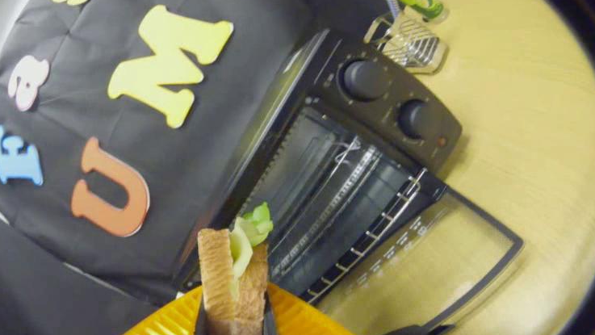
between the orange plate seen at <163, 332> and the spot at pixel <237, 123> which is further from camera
spot at pixel <237, 123>

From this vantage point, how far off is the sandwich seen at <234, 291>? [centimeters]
10.5

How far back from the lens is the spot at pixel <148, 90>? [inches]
24.5

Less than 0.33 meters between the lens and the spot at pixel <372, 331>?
yes

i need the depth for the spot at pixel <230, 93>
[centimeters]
63.1

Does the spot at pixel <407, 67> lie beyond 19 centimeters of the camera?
yes

